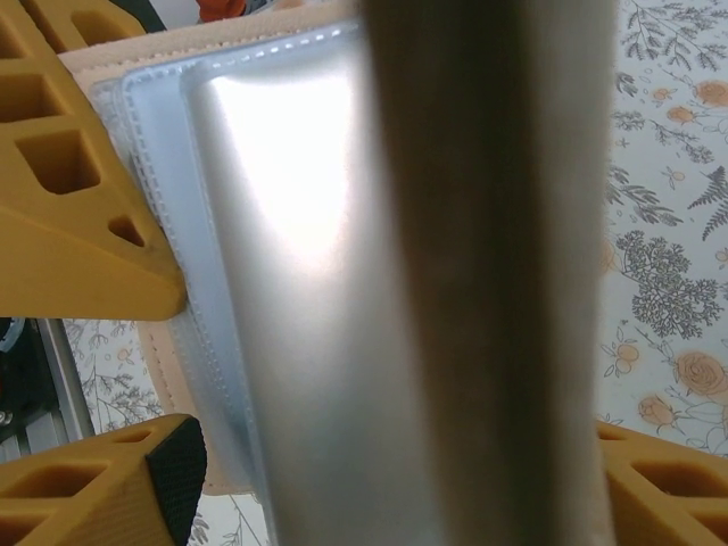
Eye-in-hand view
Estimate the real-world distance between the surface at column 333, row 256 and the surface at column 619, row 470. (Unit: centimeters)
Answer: About 5.3 cm apart.
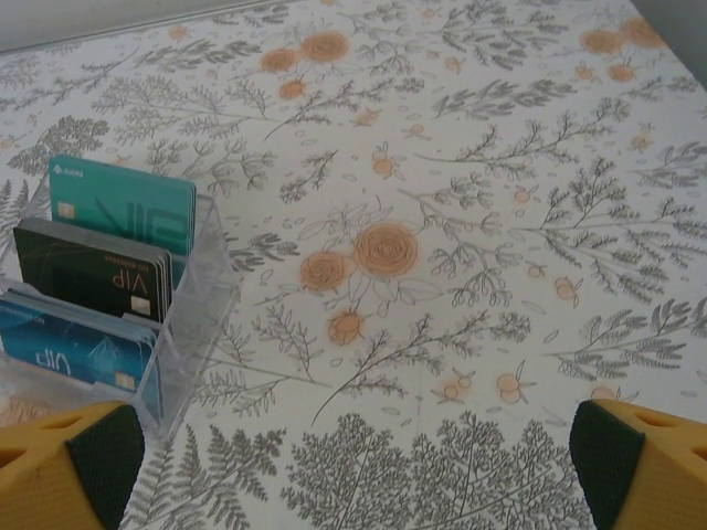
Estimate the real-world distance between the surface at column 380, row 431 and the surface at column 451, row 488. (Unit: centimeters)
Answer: About 4.3 cm apart.
